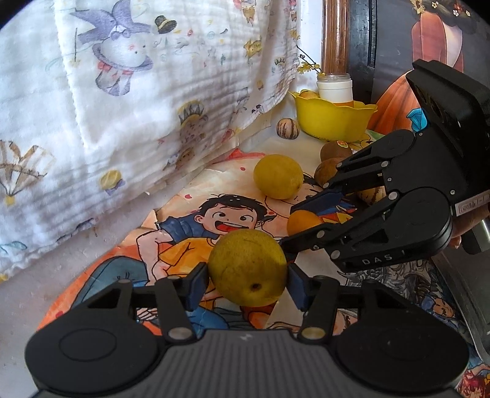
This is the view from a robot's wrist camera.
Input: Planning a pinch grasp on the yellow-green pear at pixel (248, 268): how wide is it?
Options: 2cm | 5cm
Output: 5cm
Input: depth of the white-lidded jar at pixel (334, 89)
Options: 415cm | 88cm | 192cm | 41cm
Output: 41cm
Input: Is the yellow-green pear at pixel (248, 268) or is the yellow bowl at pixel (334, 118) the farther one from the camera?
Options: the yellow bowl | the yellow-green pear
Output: the yellow bowl
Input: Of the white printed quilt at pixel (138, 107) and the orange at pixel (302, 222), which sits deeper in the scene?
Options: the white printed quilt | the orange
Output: the orange
